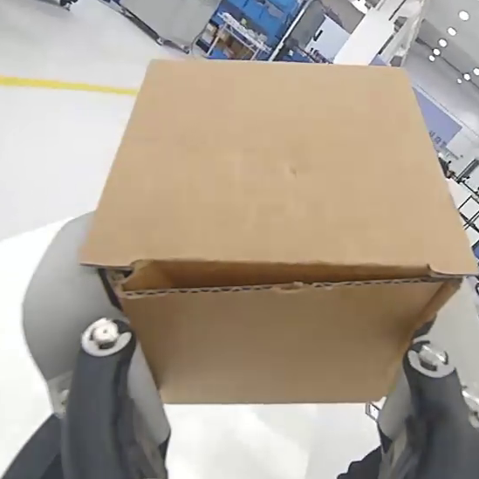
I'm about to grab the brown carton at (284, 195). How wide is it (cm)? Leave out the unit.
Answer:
8.5
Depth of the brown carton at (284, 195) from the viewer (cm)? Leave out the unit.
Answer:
10.0
